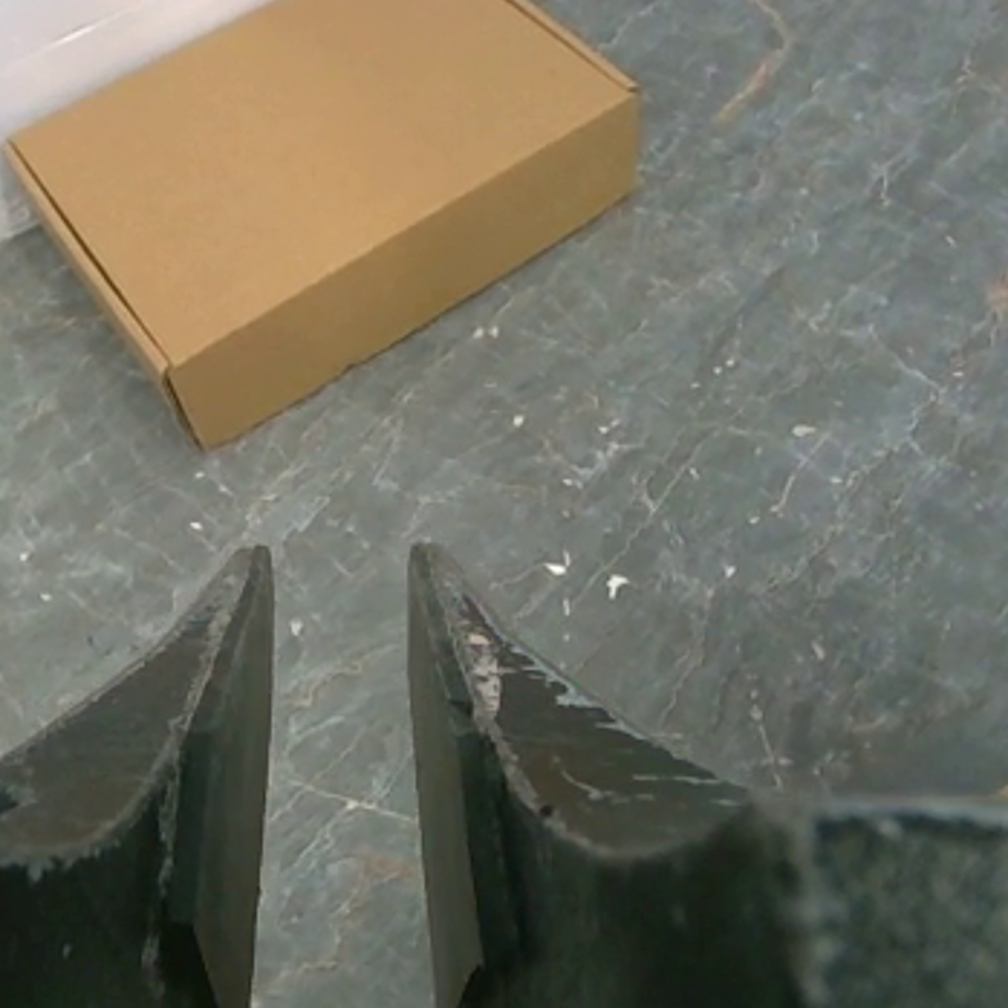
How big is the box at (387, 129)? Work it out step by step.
Physical size ≈ 26.2 cm
Edges: (102, 299), (559, 28)
Apparent size = √((559 - 102)² + (299 - 28)²) = 531 px
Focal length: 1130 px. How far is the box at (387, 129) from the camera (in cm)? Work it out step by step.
Distance = focal length × physical size / apparent size = 1130 × 26.2 / 531 = 55.8 cm
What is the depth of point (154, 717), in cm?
9.1
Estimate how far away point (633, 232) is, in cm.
56.1
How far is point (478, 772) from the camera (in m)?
0.081
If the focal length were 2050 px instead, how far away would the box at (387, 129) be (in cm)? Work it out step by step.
Distance = focal length × physical size / apparent size = 2050 × 26.2 / 531 = 101.1 cm
